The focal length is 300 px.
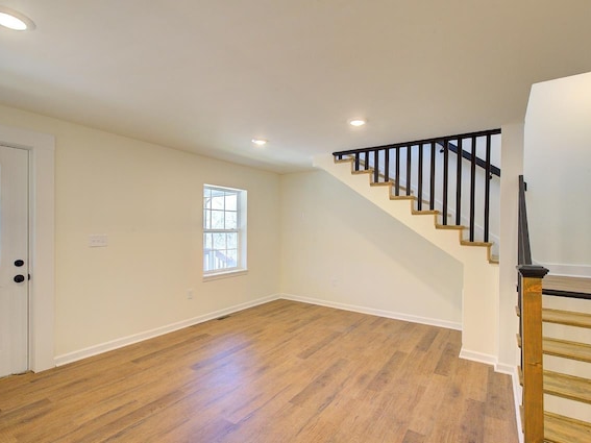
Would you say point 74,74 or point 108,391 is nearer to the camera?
point 74,74

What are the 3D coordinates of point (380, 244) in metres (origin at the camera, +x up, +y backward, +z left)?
(-0.34, -4.40, -1.27)

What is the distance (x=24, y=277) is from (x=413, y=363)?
367 centimetres

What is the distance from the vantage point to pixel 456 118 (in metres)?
2.62

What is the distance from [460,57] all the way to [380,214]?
287cm

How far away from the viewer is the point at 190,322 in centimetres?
395

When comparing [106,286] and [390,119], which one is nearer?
[390,119]

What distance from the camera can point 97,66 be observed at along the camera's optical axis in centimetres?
184

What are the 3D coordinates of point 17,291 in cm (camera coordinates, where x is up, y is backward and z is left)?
(-61, -267, 244)

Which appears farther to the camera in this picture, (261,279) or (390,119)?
(261,279)

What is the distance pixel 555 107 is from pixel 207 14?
429cm

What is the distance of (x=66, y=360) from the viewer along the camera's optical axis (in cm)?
285

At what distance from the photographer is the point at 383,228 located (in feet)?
14.4

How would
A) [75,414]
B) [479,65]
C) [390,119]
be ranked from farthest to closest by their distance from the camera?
[390,119] > [75,414] > [479,65]

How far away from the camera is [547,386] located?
2.02m

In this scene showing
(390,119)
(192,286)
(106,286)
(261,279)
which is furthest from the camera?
(261,279)

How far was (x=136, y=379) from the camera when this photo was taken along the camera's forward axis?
8.42 feet

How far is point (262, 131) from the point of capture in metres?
3.07

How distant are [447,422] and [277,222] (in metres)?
3.94

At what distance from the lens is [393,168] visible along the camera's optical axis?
14.2 feet

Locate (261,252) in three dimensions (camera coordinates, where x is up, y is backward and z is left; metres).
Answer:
(-0.53, -5.11, 0.58)

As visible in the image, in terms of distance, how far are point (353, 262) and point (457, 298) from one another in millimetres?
1484

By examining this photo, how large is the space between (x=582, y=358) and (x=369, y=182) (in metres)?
2.42
